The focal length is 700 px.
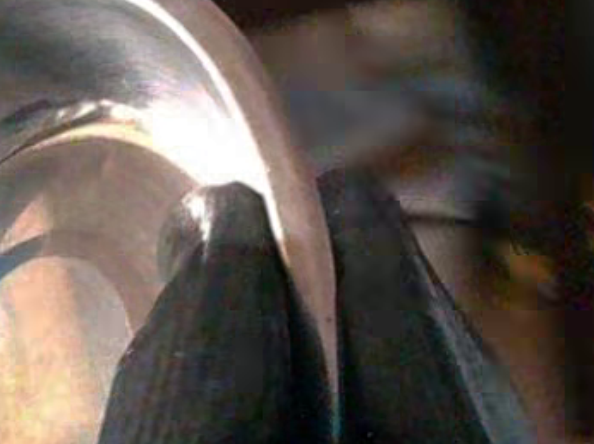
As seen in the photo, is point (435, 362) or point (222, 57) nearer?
point (435, 362)

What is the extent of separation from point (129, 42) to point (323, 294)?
70 mm

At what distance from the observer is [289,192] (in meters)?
0.08

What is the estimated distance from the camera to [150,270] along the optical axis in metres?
0.13

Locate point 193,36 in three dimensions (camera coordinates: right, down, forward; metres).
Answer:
(-0.015, -0.027, 0.097)

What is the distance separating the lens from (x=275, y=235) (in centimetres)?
7.9

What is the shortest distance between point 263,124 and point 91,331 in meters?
0.07

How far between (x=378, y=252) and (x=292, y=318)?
1.1 cm

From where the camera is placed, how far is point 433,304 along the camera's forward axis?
2.75 inches

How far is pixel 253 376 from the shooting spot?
6.3 cm

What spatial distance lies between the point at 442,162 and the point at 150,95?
84.2cm

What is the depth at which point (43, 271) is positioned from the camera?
0.478ft

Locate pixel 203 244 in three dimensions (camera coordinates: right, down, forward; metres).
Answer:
(-0.011, 0.002, 0.081)

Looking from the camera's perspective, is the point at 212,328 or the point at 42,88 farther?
the point at 42,88

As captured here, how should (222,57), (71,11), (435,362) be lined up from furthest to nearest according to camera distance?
(71,11) > (222,57) > (435,362)

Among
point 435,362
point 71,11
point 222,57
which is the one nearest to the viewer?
point 435,362

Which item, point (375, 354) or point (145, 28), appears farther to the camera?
point (145, 28)

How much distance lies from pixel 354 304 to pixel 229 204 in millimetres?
21

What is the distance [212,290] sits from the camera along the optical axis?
0.232 ft

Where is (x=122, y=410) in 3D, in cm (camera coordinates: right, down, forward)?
(-1.6, 1.7, 6.5)

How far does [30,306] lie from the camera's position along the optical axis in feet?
0.48

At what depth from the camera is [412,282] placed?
7.2 cm
